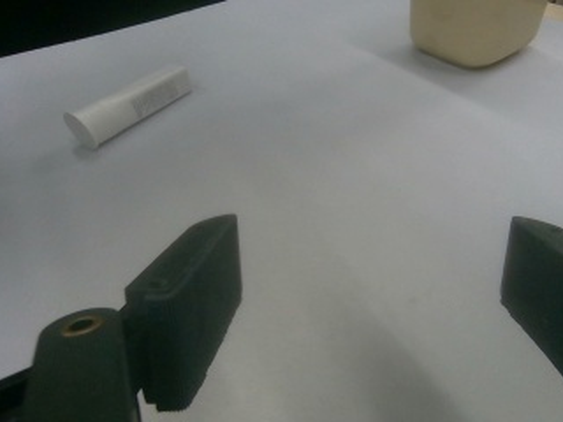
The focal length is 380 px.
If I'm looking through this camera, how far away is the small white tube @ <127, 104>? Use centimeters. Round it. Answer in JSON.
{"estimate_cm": 26}
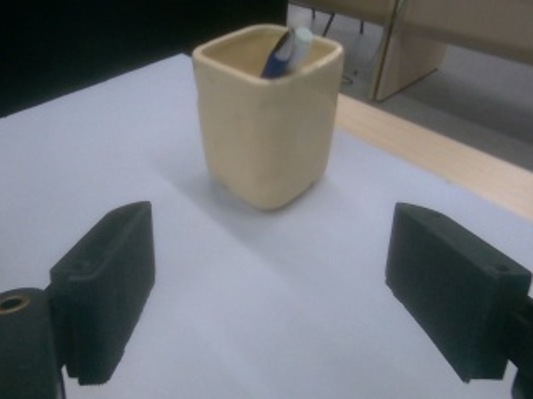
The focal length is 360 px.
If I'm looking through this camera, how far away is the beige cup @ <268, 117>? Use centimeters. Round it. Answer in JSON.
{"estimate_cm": 22}
